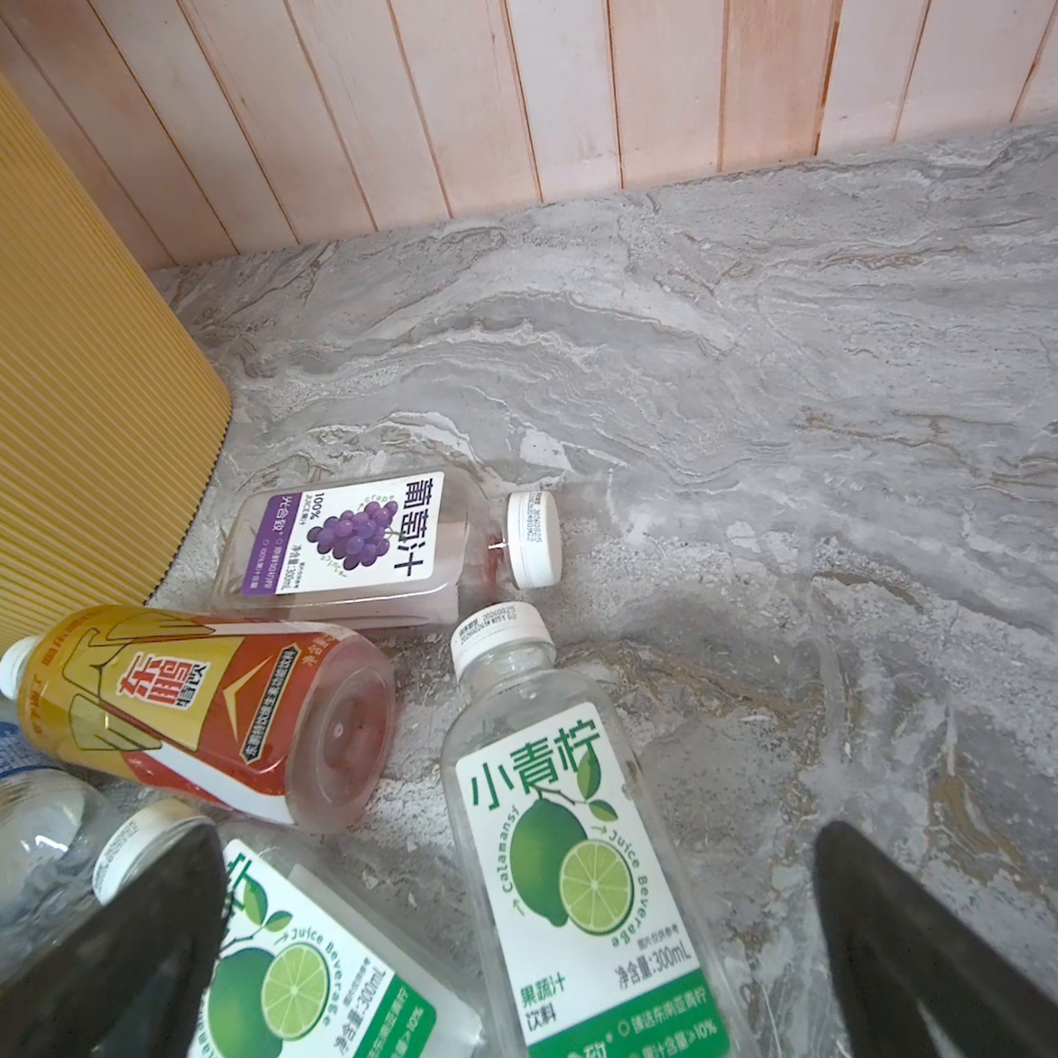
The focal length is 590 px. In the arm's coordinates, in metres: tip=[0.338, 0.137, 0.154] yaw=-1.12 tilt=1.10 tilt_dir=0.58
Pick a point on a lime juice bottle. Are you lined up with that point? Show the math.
Lime juice bottle: at (601, 967)
Spot straight below the gripper: (598, 903)
Offset right in the image ≈ 0.000 m
Offset up in the image ≈ -0.014 m
Image right, in the arm's axes = (cos(yaw), sin(yaw)) = (cos(-1.12), sin(-1.12)) = (0.436, -0.900)
Image up, in the arm's axes = (-sin(yaw), cos(yaw)) = (0.900, 0.436)
Move = offset right * image right + offset up * image up = 0.000 * (0.436, -0.900) + (-0.014) * (0.900, 0.436) = (-0.013, -0.006) m
New position = tip + move = (0.338, 0.137) + (-0.013, -0.006) = (0.325, 0.131) m
Length of the move = sqrt((-0.013)^2 + (-0.006)^2) = 0.014 m
Lined up (within 0.02 m)? 0.014 < 0.02, so yes
